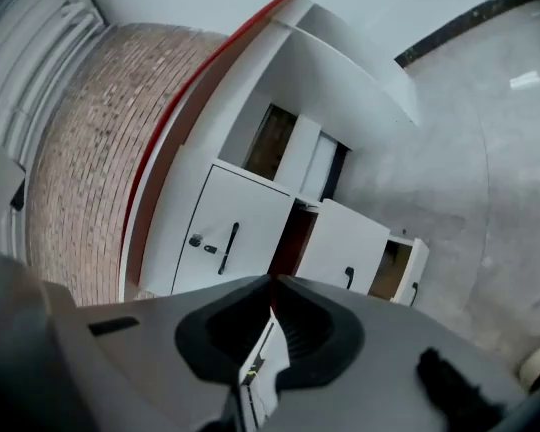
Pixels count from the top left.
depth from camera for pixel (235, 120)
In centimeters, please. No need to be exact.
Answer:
Approximately 29 centimeters.
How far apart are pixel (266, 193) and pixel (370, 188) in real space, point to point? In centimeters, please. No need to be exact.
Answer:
62 centimeters or so.
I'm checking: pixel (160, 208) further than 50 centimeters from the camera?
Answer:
Nope
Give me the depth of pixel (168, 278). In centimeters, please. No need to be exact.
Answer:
Its depth is about 28 centimeters.
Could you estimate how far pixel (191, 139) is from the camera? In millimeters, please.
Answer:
Somewhere near 273 millimeters.
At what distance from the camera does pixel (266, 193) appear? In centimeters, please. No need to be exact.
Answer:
That's 31 centimeters.
